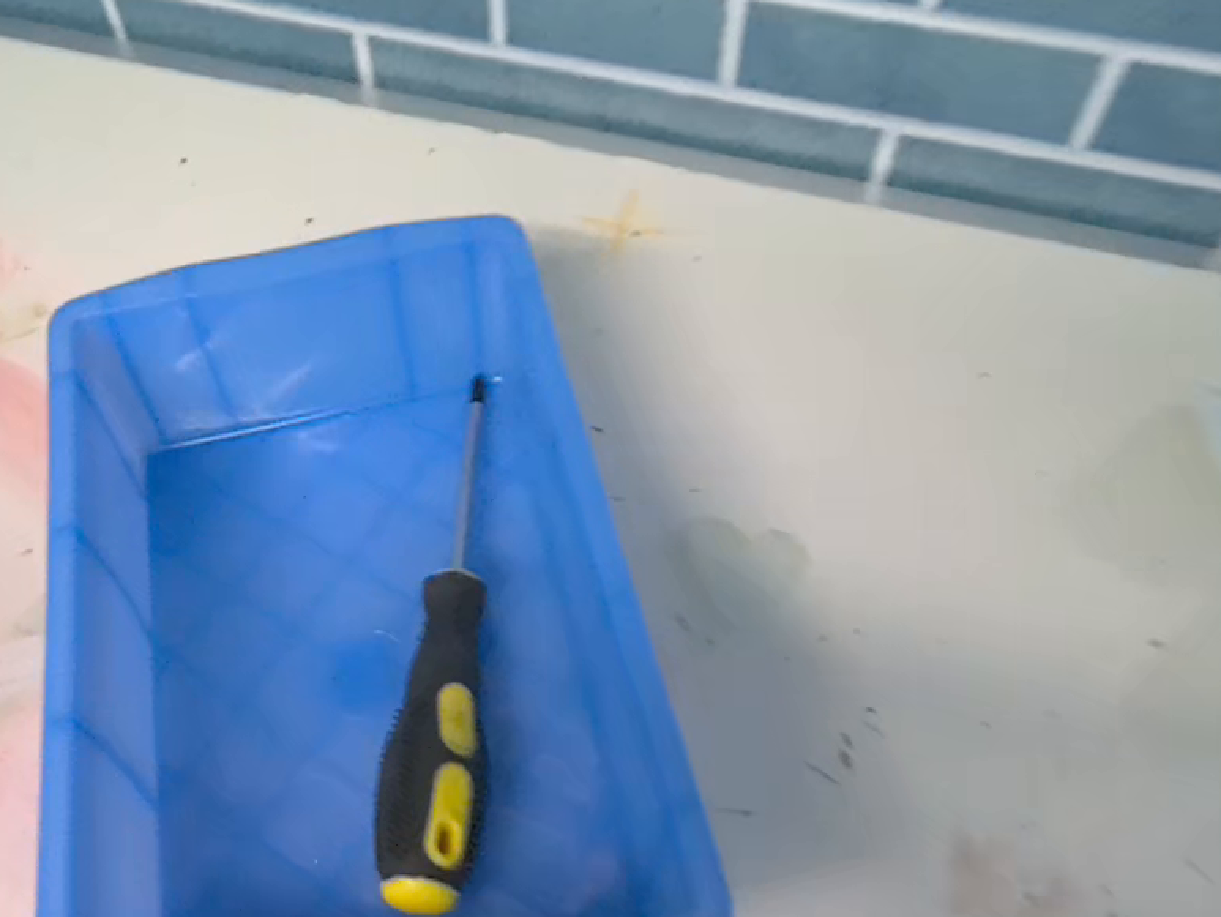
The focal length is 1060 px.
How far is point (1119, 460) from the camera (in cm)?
32.7
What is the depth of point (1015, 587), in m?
0.31
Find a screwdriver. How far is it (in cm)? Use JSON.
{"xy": [436, 739], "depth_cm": 26.4}
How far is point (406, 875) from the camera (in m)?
0.25
